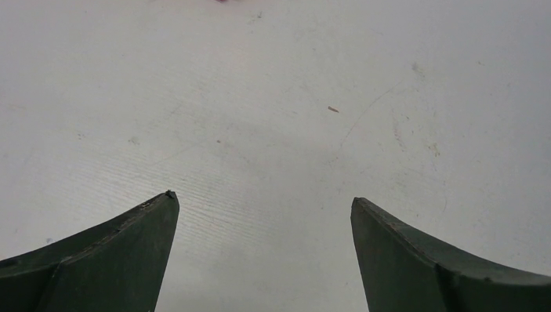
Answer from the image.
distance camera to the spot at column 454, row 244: 35.3 centimeters
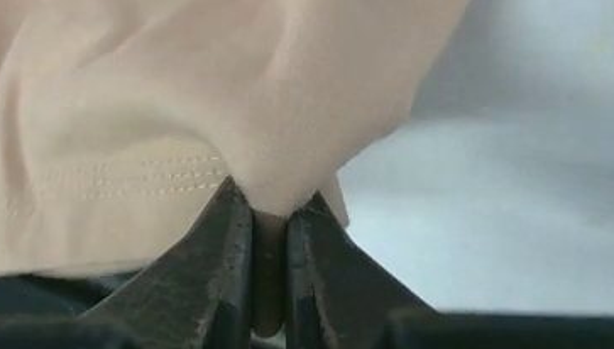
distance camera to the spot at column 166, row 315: 8.1 centimeters
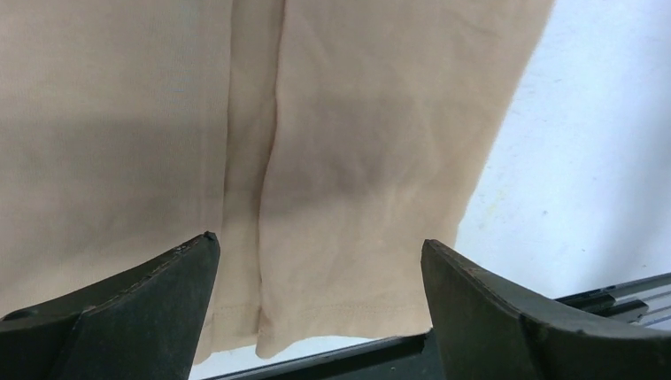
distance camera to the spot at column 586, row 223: 29.1 centimeters
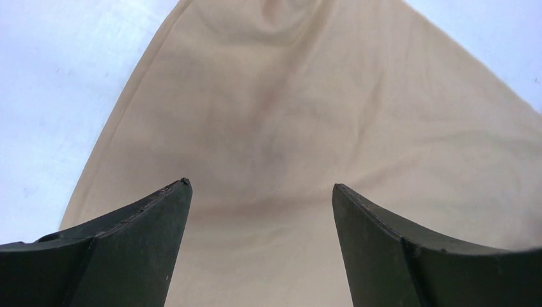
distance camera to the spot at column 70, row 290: 6.3 centimeters
